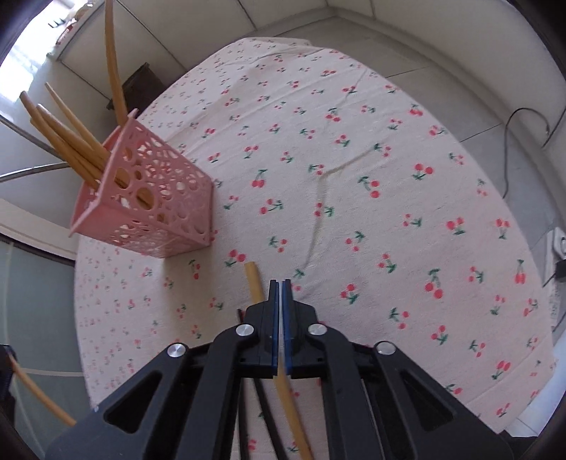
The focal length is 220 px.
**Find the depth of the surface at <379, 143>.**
About 14.1 cm

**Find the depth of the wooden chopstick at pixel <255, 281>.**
About 14.4 cm

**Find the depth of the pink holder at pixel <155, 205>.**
About 12.1 cm

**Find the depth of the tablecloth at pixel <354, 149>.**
About 14.8 cm

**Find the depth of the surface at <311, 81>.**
About 18.8 cm

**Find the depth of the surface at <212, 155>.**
About 20.3 cm

